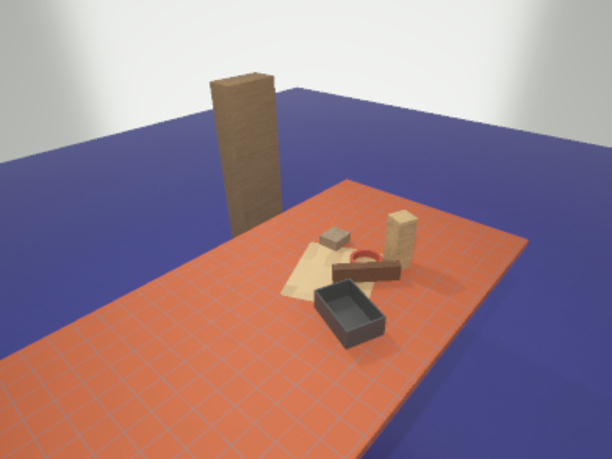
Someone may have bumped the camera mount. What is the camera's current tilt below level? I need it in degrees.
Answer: Approx. 31 deg.
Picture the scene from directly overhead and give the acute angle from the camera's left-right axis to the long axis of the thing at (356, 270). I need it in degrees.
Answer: Approx. 4 deg.
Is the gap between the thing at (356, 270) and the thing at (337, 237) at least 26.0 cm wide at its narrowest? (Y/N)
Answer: N.
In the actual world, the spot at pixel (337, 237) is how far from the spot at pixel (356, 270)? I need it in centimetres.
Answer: Approx. 18.9 cm.
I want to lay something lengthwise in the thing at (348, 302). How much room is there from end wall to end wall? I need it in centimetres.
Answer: Approx. 15.3 cm.
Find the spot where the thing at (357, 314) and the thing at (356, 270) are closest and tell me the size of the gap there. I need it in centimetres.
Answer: Approx. 4.9 cm.
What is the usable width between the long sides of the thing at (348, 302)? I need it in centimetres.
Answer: Approx. 9.6 cm.
